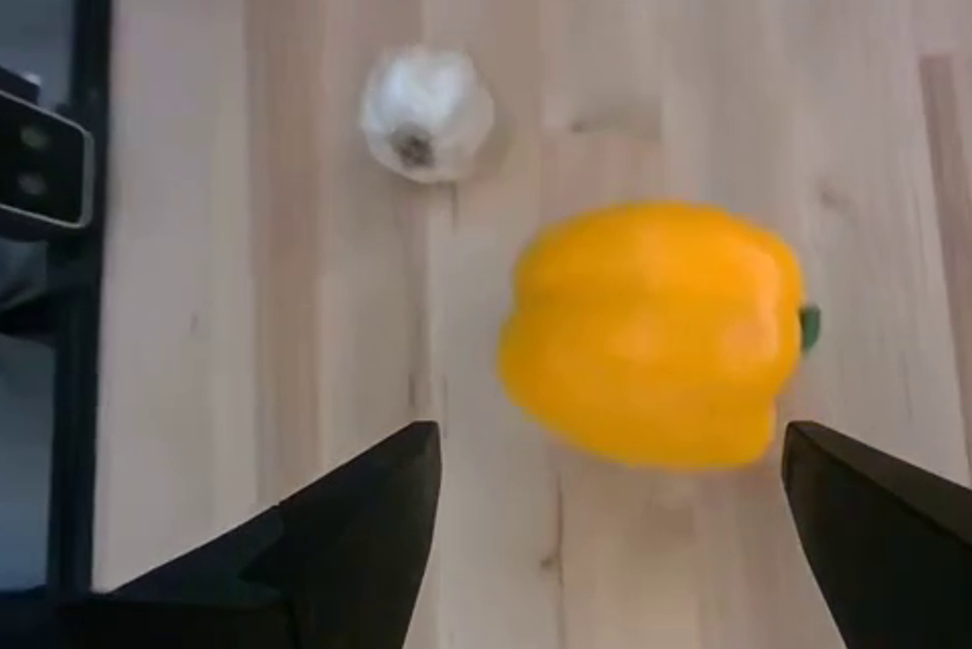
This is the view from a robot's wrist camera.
(1) A mislabeled point sits on the yellow pepper located at column 655, row 334 although it was supposed to mark the garlic located at column 425, row 114. Is the mistake an offset to the left or right?
Solution: right
(2) If a push sent the yellow pepper located at column 655, row 334 sliding away from the garlic located at column 425, row 114, which direction would it head from the camera's viewpoint, right or left?
Solution: right
